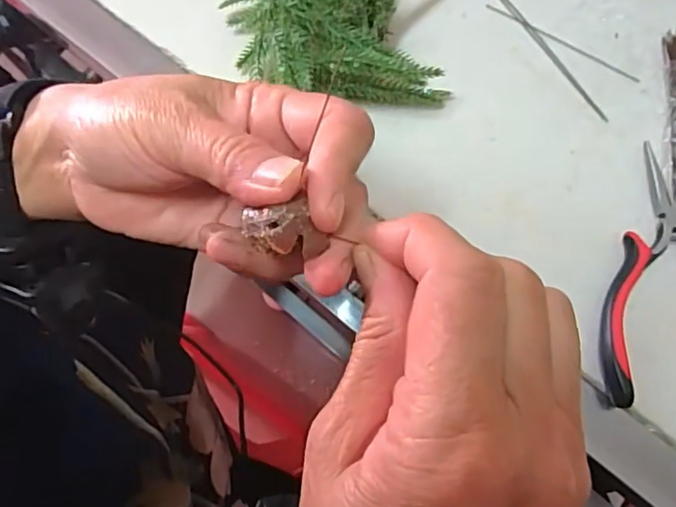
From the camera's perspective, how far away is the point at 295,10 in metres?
0.284

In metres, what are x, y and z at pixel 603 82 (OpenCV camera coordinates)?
(0.155, -0.100, 0.325)

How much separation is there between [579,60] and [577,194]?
8.6 cm

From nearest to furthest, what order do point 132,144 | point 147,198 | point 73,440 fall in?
point 132,144 → point 147,198 → point 73,440

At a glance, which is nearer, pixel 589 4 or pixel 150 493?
pixel 150 493

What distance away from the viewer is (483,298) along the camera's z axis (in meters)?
0.130

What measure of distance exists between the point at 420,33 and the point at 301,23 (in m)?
0.088

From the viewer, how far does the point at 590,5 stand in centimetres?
33.8

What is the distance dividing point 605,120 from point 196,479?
31.7 centimetres

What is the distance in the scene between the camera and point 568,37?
0.334 metres

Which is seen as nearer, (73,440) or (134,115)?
(134,115)

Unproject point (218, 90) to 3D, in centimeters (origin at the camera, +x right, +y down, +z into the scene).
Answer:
(-4.3, -5.9, 20.8)

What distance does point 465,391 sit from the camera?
121mm

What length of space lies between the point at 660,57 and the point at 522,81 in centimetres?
8.2

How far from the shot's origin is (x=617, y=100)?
0.320 meters

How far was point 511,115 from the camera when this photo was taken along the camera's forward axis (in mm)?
322

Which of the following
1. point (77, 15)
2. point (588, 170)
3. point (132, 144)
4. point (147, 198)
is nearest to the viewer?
point (132, 144)

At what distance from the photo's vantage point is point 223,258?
0.194 metres

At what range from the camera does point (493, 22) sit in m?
0.340

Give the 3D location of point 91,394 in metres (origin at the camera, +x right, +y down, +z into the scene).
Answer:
(-0.118, 0.068, 0.281)

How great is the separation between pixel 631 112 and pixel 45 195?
30.3cm

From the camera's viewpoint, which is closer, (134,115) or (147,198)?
(134,115)

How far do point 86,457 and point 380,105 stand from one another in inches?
9.18
